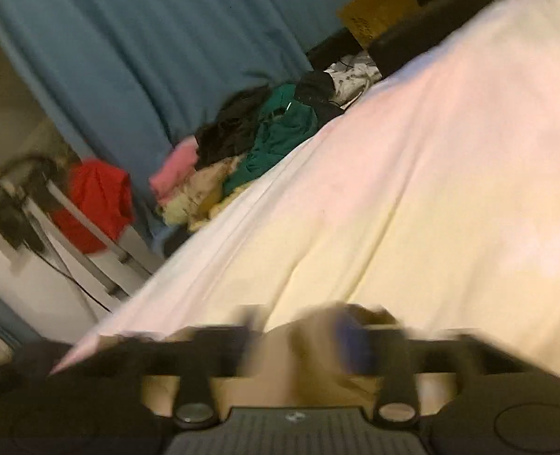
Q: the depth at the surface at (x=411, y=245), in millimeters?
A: 250 mm
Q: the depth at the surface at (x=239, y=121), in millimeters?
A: 1140 mm
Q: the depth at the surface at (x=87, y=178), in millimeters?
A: 1012 mm
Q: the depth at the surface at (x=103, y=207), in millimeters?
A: 1062 mm
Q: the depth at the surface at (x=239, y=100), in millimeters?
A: 1285 mm
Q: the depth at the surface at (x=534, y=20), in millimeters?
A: 306 mm
